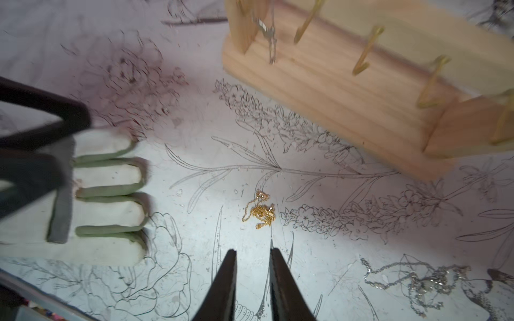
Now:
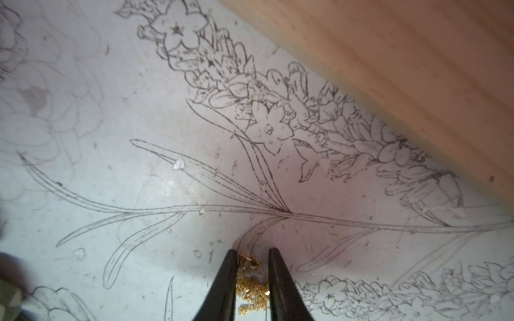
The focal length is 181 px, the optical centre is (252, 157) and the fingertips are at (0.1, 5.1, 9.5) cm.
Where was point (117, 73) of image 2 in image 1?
[210, 111]
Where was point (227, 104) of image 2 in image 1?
[252, 121]
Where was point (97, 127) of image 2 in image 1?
[199, 132]
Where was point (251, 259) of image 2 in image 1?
[262, 194]
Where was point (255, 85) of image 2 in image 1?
[262, 113]
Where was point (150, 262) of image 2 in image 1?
[212, 196]
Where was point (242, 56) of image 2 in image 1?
[257, 103]
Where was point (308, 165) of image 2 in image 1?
[287, 145]
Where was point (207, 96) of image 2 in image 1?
[243, 118]
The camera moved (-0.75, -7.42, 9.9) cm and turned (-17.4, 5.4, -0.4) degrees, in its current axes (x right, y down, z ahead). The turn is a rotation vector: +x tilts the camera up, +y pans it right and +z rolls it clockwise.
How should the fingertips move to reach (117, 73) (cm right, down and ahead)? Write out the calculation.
Match in image 1: (210, 111)
Lens distortion: small
Without the rotation = (210, 111) rotated by (17.4, -5.4, 0.4) degrees = (185, 42)
Disparity in x = 185 - 117 = 68 px
Pixels from centre = 185 - 252 = -67 px
Depth = (focal length * move right - pixels from centre * move ahead) / disparity = (181 * (-0.75) - (-67) * 9.9) / 68 = (-135.75 - (-663.3)) / 68 = 527.55 / 68 = 7.8 cm
Right of the camera: about -5.8 cm
Down from the camera: about -3.4 cm
From the fingertips = (right, down, depth) - fingertips = (-5.8, -3.4, 7.8) - (0.1, 5.1, 9.5) = (-5.9, -8.5, -1.7) cm
Is that point where the fingertips would close? no
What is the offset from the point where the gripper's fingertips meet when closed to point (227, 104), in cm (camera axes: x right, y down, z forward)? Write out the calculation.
Match in image 1: (252, 121)
Lens distortion: small
Without the rotation = (252, 121) rotated by (17.4, -5.4, 0.4) degrees = (234, 58)
Disparity in y = 58 - 104 = -46 px
Pixels from centre = 58 - 157 = -99 px
Depth = (focal length * move down - pixels from centre * move ahead) / disparity = (181 * (-7.42) - (-99) * 9.9) / (-46) = (-1343.02 - (-980.1)) / (-46) = -362.92 / (-46) = 7.9 cm
Right of the camera: about -1.1 cm
Down from the camera: about -2.1 cm
From the fingertips = (right, down, depth) - fingertips = (-1.1, -2.1, 7.9) - (0.1, 5.1, 9.5) = (-1.2, -7.2, -1.6) cm
Is that point where the fingertips would close? no
